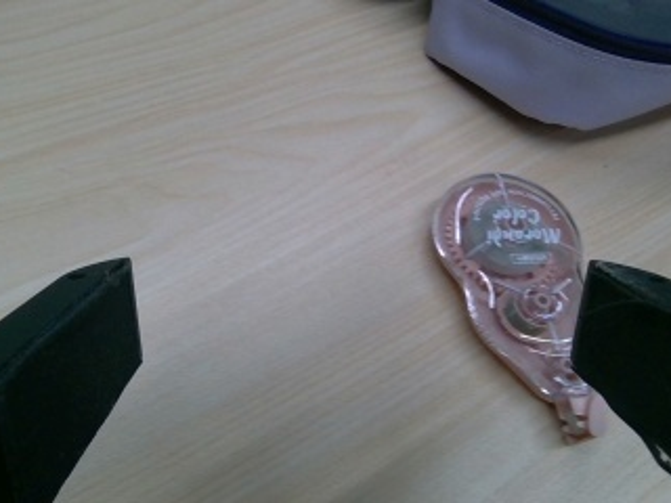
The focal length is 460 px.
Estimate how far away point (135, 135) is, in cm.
18.6
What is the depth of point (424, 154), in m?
0.193
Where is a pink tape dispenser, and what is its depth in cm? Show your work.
Position in the image: (514, 290)
Opposite edges: (475, 177), (600, 426)
Size in pixels = √((600 - 475)² + (426 - 177)²) = 279 px
Real size ≈ 9.1 cm
Distance from the camera = focal length · real size / size in pixels = 460 · 9.1 / 279 = 15.0 cm
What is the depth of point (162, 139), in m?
0.186
